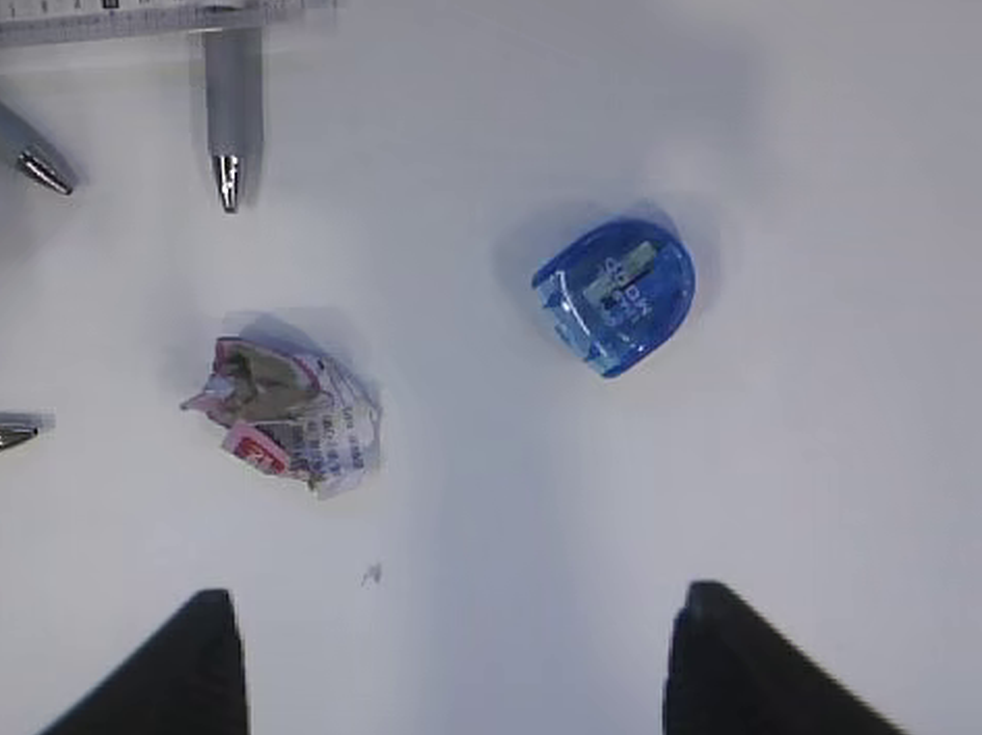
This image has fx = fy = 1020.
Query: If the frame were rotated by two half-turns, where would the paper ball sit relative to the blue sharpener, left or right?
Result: left
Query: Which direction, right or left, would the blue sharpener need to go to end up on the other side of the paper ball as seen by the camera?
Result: left
